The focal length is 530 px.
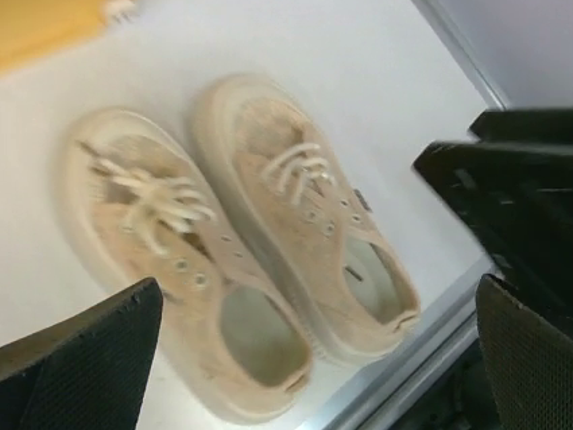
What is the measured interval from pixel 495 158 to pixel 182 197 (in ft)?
0.78

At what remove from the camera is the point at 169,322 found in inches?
13.25

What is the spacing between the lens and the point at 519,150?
0.482 ft

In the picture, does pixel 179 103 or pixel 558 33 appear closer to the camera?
pixel 179 103

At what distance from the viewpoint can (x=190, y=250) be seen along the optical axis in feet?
1.08

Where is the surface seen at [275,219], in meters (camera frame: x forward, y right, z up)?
(0.376, -0.007, -0.003)

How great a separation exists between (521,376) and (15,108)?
0.40 meters

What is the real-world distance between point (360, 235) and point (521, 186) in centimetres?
22.7

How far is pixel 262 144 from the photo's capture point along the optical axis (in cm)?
40.8

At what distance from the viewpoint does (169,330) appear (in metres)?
0.34

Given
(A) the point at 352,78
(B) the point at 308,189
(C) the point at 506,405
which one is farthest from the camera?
(A) the point at 352,78

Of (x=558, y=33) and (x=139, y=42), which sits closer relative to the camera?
(x=139, y=42)

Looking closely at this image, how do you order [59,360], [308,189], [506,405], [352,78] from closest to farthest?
[59,360] → [506,405] → [308,189] → [352,78]

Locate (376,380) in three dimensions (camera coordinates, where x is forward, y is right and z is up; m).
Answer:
(0.426, 0.074, -0.136)

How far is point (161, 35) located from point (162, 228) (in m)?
0.20

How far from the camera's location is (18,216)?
381mm

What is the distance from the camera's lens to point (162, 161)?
1.208 feet

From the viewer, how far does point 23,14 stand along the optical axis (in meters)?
0.42

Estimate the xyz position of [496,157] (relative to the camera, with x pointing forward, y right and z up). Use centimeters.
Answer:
(15.0, 6.1, 1.7)

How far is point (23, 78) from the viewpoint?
410 mm

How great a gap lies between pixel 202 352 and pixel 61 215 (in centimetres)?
15.3

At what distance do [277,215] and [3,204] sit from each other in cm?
19.2

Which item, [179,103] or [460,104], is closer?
[179,103]
